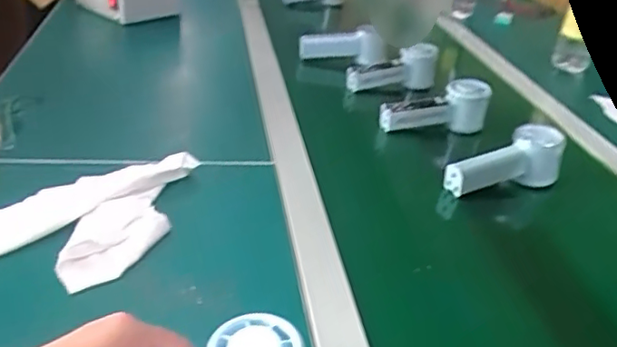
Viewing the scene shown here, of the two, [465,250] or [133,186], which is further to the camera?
[465,250]

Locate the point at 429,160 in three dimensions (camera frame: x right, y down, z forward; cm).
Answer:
(17.5, -1.9, 82.8)

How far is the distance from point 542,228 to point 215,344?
0.513m

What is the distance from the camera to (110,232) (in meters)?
0.508

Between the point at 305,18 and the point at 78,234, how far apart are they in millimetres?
992

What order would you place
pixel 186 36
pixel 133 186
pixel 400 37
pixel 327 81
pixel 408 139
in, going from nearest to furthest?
1. pixel 133 186
2. pixel 408 139
3. pixel 327 81
4. pixel 186 36
5. pixel 400 37

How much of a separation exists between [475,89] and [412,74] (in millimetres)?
141

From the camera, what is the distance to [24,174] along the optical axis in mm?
597

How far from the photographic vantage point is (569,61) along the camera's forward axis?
3.613ft

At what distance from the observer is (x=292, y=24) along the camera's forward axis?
4.515 ft

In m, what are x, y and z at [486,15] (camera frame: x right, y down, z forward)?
(0.444, -0.392, 1.429)

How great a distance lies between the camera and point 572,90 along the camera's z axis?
1104mm

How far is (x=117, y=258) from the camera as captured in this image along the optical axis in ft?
1.622

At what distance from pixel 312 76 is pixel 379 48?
0.137m

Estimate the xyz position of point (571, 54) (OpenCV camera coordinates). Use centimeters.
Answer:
(50.3, -22.8, 109.9)

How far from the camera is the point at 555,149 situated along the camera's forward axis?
2.202ft

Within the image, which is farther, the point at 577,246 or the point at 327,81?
the point at 327,81

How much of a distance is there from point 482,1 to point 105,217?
115.9cm

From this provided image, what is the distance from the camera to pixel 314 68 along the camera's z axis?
3.187 ft

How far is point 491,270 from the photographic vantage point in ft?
2.498

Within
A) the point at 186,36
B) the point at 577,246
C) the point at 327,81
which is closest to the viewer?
the point at 577,246

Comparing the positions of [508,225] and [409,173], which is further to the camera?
[409,173]

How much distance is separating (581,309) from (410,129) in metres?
0.328
